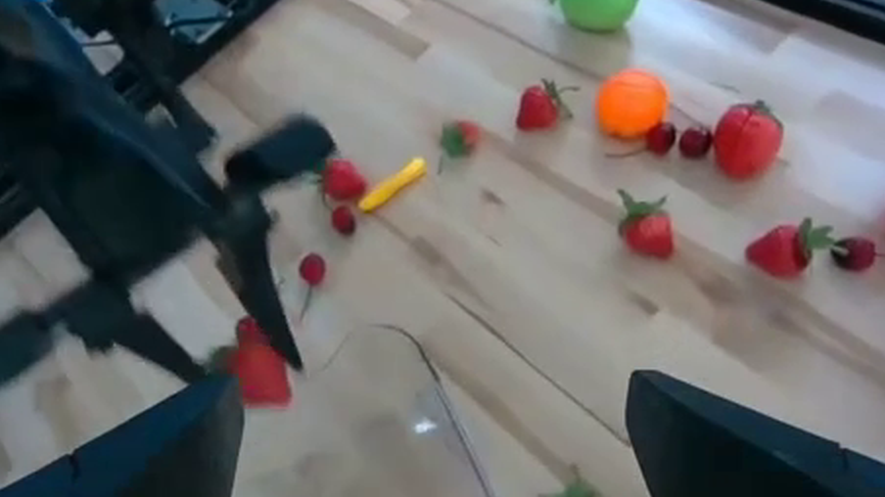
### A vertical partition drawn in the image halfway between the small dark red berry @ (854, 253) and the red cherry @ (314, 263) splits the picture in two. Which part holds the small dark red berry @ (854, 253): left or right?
right

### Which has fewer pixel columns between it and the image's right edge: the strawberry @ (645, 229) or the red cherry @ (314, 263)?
the strawberry

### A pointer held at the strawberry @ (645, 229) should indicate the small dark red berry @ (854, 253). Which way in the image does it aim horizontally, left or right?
right

